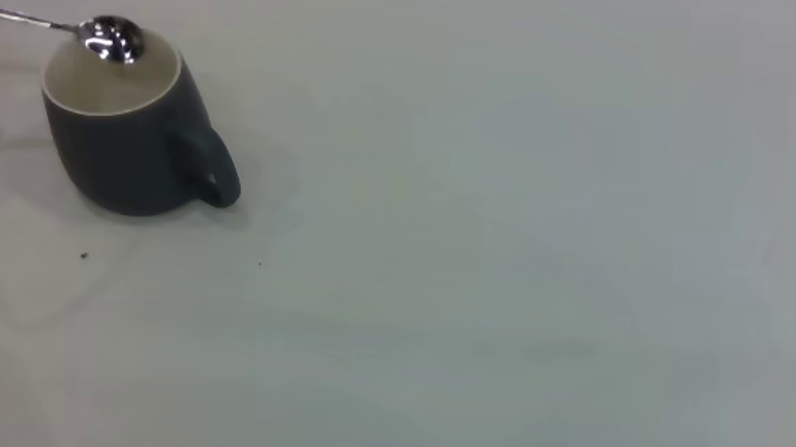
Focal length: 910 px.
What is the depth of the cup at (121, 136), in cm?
55.7
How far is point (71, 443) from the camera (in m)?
0.52
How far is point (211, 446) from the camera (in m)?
0.52
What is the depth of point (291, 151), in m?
0.63
